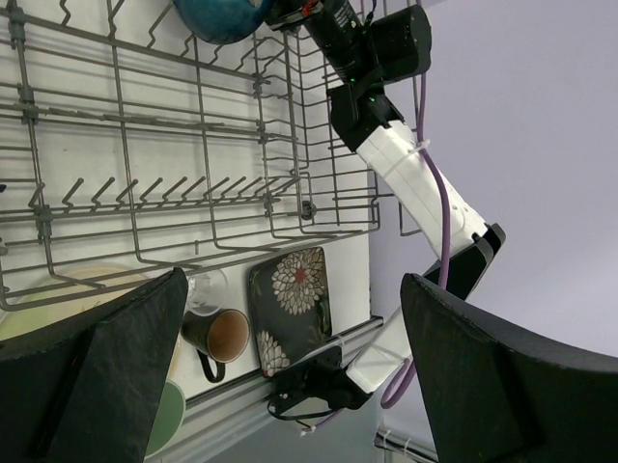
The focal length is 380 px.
**Question:** Depth of the spot at (58,80) from the viewer in centimeters?
**Answer:** 39.8 cm

**Question:** Find the distance between the spot at (585,112) and the camera. Report lengths in centimeters.
**Answer:** 65.4 cm

**Question:** Distance, the spot at (585,112) to the spot at (229,120) in centimeters?
**Answer:** 61.1 cm

**Question:** Is it more than 30 cm from the camera to the spot at (547,192)?
**Answer:** yes

**Question:** what is distance between the spot at (558,169) and the spot at (58,80)
Report lengths in centimeters.
**Answer:** 78.2 cm

**Question:** Is the spot at (577,326) or is the spot at (229,120) the farther one from the camera?
**Answer:** the spot at (577,326)

**Question:** Camera distance of the spot at (558,169) in centimeters?
**Answer:** 68.5 cm

**Question:** Give the 3D distance separating the spot at (351,389) and the spot at (577,326). Report lengths in centimeters.
**Answer:** 43.6 cm

